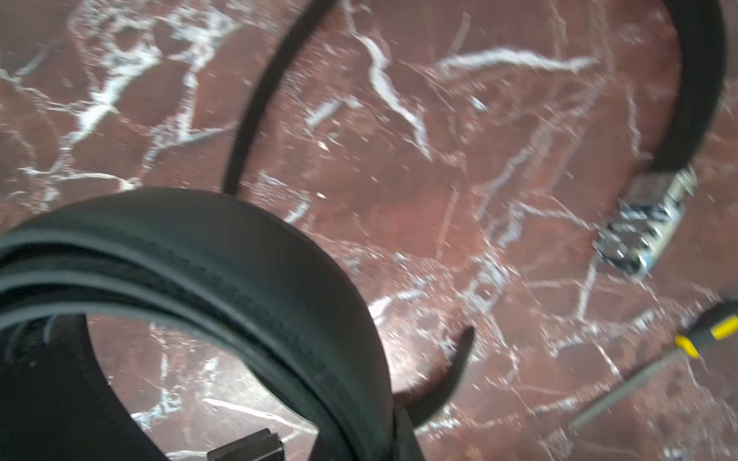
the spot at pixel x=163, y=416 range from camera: 29.8 centimeters
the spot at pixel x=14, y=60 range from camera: 28.4 centimeters
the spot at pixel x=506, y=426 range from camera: 29.5 centimeters
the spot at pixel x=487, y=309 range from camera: 29.0 centimeters
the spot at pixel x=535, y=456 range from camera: 29.6 centimeters
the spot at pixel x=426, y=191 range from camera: 28.6 centimeters
